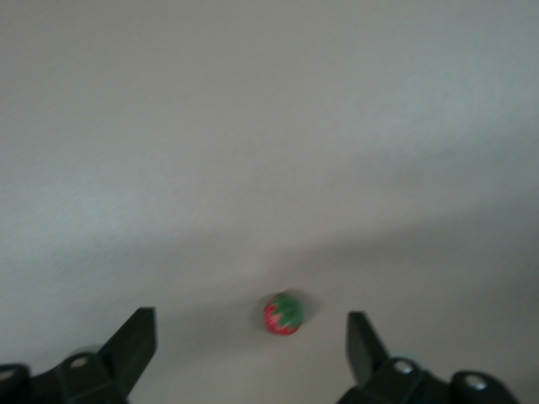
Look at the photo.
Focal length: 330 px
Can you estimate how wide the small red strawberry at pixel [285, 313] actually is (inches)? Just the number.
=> 1.2
